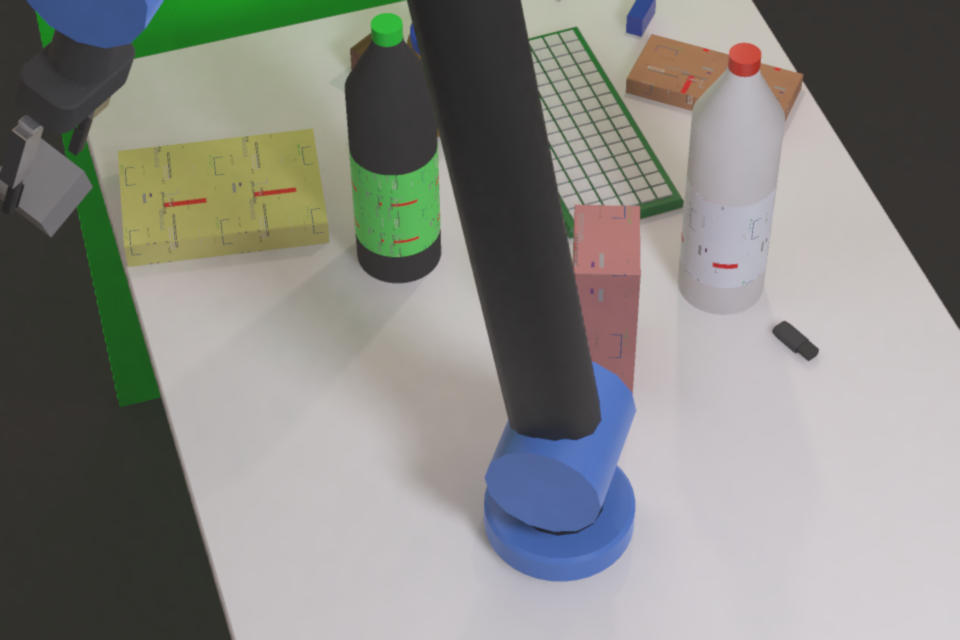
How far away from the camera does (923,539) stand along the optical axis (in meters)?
1.995

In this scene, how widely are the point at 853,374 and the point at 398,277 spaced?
0.470 m

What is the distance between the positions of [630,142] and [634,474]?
43.9 centimetres

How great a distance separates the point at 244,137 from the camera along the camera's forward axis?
2.320 m

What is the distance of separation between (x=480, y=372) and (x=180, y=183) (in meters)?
0.397

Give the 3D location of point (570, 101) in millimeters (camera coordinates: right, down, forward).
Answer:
(100, -241, 2372)

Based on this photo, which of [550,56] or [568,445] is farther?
[550,56]

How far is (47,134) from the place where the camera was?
144.36 inches

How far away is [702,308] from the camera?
7.166 feet

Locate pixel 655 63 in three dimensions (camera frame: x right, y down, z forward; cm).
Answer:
(19.6, -28.6, 240.4)

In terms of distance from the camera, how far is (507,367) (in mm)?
1811

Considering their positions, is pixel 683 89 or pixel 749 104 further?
pixel 683 89

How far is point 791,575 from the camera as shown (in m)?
1.970

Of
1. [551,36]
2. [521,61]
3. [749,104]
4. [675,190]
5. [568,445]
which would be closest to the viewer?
[521,61]

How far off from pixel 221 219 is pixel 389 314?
20.8cm

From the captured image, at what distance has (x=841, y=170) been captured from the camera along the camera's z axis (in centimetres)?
232.0

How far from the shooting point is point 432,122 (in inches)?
82.03

